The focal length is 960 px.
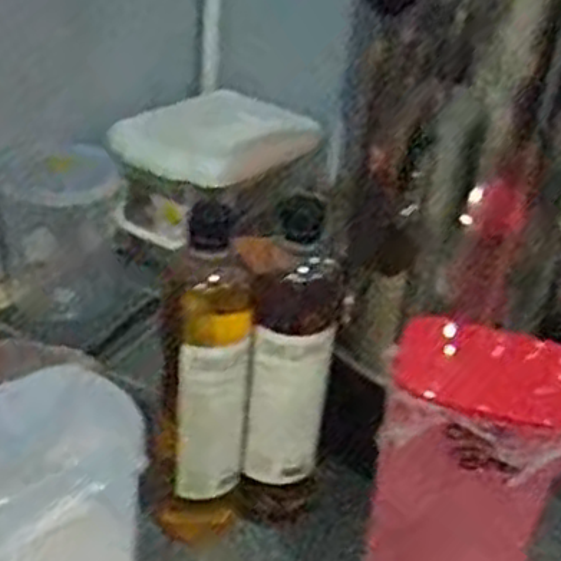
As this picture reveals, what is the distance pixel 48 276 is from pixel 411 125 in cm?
49.6

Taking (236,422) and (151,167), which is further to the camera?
(151,167)

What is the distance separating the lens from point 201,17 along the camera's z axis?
129.8 centimetres

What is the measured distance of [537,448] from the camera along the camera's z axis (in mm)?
555

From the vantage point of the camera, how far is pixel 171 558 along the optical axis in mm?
741

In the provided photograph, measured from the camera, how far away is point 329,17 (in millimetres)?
1169

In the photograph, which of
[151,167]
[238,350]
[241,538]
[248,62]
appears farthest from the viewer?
[248,62]

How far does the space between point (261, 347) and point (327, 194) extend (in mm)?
195

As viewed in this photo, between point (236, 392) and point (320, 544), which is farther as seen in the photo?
point (320, 544)

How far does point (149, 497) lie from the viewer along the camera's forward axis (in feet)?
2.55

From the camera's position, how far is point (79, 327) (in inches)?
42.38

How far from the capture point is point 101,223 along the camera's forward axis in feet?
3.53

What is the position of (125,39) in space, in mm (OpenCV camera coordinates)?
(-212, -328, 1352)

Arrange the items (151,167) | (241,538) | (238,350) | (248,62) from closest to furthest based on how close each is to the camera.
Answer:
1. (238,350)
2. (241,538)
3. (151,167)
4. (248,62)

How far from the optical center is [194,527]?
29.99 inches

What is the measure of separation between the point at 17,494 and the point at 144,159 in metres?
0.63

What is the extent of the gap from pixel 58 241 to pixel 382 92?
46.6 centimetres

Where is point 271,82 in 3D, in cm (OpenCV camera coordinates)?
(-1.1, -25.9, 128.8)

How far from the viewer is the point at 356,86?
0.77 metres

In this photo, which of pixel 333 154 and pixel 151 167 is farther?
pixel 151 167

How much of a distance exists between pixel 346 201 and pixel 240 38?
22.28 inches

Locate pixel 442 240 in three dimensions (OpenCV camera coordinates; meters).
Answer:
(0.134, -0.033, 0.789)

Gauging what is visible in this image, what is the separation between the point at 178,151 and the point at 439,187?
0.44 metres
